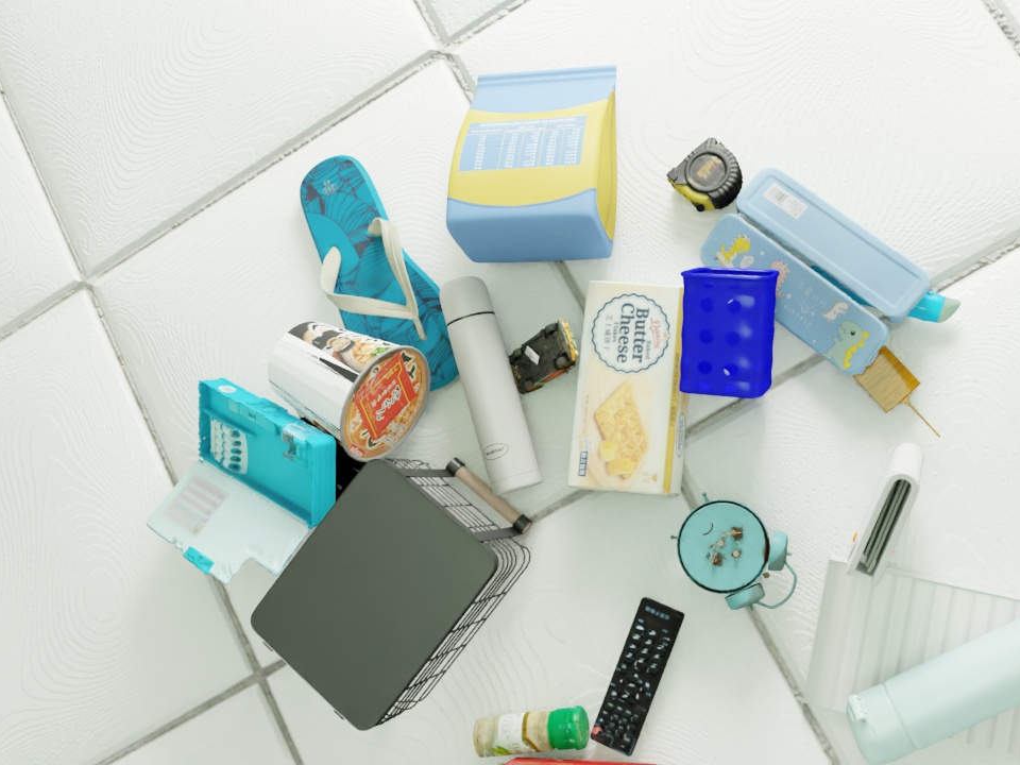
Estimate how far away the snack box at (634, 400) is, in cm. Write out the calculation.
Edges: (644, 284), (626, 492)
Real span ~ 20.8 cm
Apparent span = sqrt((644 - 626)**2 + (492 - 284)**2) = 209 px
Focal length ~ 970 px
Depth = focal length * real span / apparent span = 970 * 20.8 / 209 = 96.5 cm
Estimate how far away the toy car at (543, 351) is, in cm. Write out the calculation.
Edges: (513, 375), (573, 338)
Real span ~ 7.1 cm
Apparent span = sqrt((573 - 513)**2 + (375 - 338)**2) = 70 px
Depth = focal length * real span / apparent span = 970 * 7.1 / 70 = 98.4 cm
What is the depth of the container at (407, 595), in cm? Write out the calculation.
Edges: (455, 476), (300, 677)
Real span ~ 24.9 cm
Apparent span = sqrt((455 - 300)**2 + (677 - 476)**2) = 254 px
Depth = focal length * real span / apparent span = 970 * 24.9 / 254 = 95.1 cm
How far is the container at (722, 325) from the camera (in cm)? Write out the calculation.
Edges: (731, 268), (731, 397)
Real span ~ 12.3 cm
Apparent span = 397 - 268 = 129 px
Depth = focal length * real span / apparent span = 970 * 12.3 / 129 = 92.5 cm
